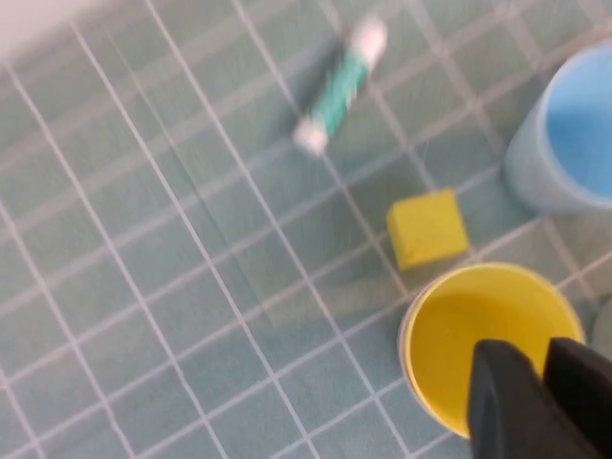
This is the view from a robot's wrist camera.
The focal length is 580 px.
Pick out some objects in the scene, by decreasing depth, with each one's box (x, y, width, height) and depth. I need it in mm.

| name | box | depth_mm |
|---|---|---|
| light blue cup | [505, 45, 107, 168] | 363 |
| green and white marker | [294, 16, 93, 140] | 351 |
| yellow cup | [398, 263, 186, 175] | 346 |
| yellow block | [386, 188, 83, 82] | 324 |

